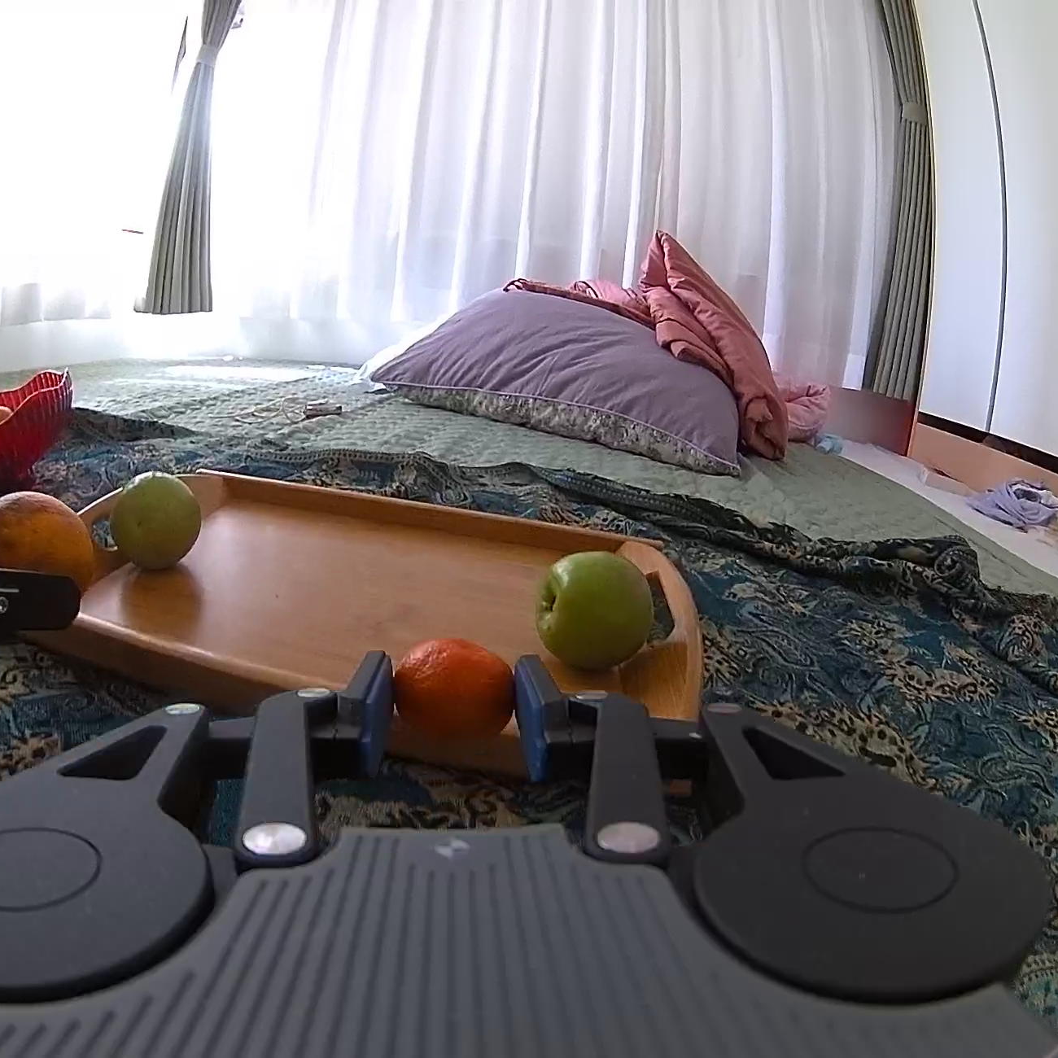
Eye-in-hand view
> Let me know whether the green apple seen at (594, 601) exceeds 10 centimeters in width. (Y/N)
N
> Give me the depth of the green apple seen at (594, 601). In cm, please.
Roughly 27.1 centimeters from the viewpoint.
> Distance, the orange seen at (454, 688) to the wooden tray seen at (296, 578)? In cm, please.
approx 25.2 centimeters
